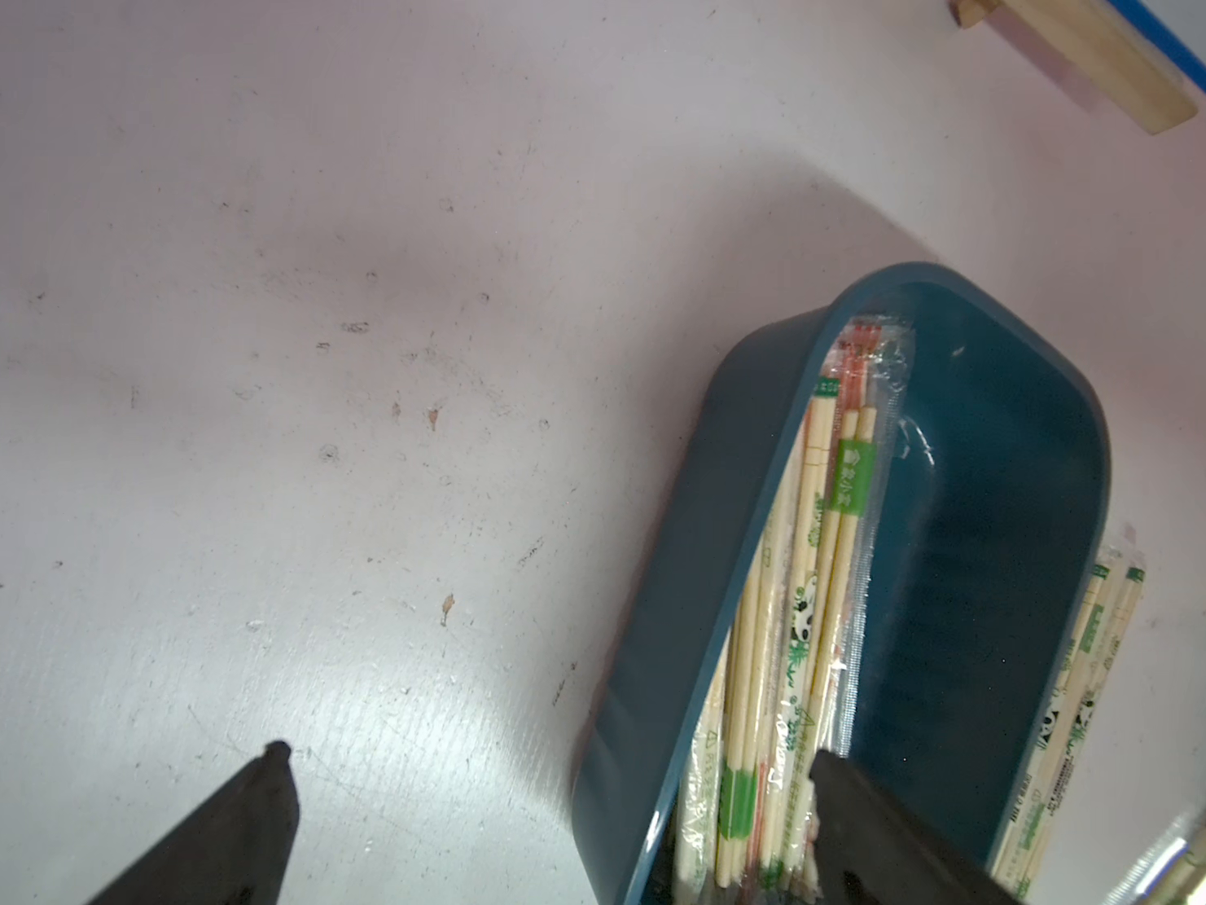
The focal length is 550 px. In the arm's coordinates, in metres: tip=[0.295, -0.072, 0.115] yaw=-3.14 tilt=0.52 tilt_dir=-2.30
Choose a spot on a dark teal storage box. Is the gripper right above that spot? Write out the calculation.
Dark teal storage box: at (996, 494)
Spot straight below the gripper: (440, 610)
Error right in the image ≈ 0.242 m
Error up in the image ≈ 0.032 m
Image right, in the arm's axes = (cos(yaw), sin(yaw)) = (cos(-3.14), sin(-3.14)) = (-1.000, -0.002)
Image up, in the arm's axes = (-sin(yaw), cos(yaw)) = (0.002, -1.000)
Move = error right × image right + error up × image up = 0.242 × (-1.000, -0.002) + 0.032 × (0.002, -1.000) = (-0.242, -0.032) m
Target = tip + move = (0.295, -0.072) + (-0.242, -0.032) = (0.053, -0.104) m
Length of the move = √((-0.242)² + (-0.032)²) = 0.244 m
Lined up (within 0.02 m)? 0.244 ≥ 0.02, so no
